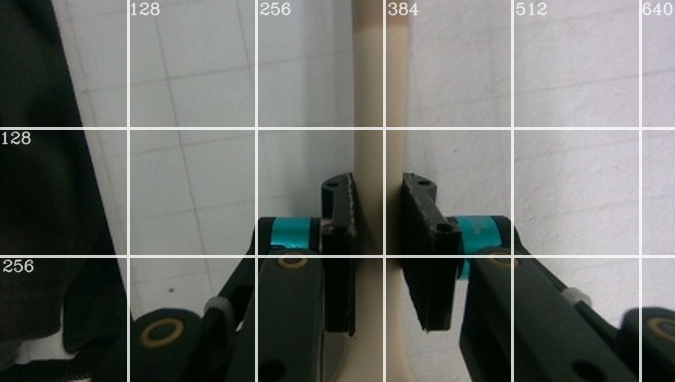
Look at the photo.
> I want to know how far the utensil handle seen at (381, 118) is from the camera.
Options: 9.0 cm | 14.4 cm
9.0 cm
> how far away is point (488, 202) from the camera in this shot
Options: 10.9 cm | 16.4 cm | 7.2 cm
10.9 cm
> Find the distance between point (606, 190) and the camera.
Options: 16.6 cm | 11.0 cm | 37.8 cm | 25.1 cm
11.0 cm
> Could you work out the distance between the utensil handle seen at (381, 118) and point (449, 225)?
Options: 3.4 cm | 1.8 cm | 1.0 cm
3.4 cm
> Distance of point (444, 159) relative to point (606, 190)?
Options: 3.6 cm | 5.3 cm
5.3 cm
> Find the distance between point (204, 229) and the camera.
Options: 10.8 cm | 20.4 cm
10.8 cm
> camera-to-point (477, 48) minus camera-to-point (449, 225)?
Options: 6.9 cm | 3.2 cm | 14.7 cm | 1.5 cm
3.2 cm
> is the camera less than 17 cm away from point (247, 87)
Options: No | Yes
Yes
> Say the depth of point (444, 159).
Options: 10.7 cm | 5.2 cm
10.7 cm
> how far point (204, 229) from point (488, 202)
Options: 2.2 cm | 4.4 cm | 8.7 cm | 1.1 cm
8.7 cm
